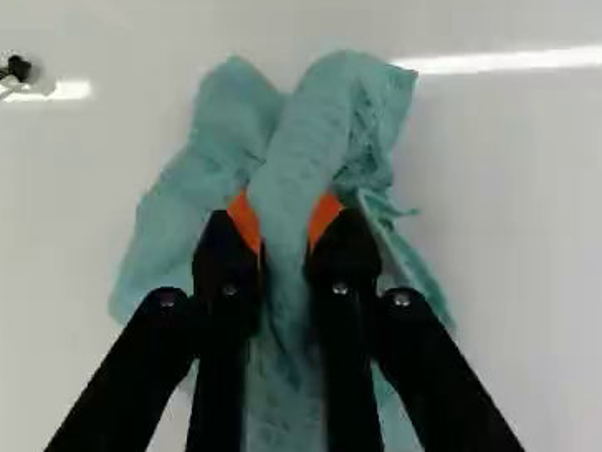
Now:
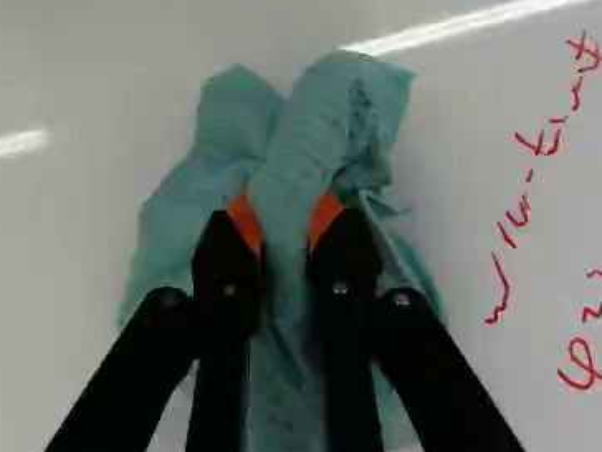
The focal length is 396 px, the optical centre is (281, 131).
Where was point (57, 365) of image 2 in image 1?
hidden
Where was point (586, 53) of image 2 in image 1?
out of view
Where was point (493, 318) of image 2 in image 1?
out of view
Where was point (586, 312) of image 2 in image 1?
out of view
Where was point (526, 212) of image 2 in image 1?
out of view
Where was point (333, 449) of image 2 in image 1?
on the gripper
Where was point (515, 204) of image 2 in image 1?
out of view
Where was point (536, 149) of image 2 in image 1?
out of view
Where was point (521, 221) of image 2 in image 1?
out of view
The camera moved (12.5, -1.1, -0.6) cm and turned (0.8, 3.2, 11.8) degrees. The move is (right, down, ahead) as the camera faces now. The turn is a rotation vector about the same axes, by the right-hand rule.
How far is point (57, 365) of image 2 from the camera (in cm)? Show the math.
Same point in image 1: hidden, so can't triangulate
Depth by eye ~ 22.4 cm
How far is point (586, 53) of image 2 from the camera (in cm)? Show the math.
Same point in image 1: out of view, so can't triangulate
Depth by eye ~ 26.9 cm
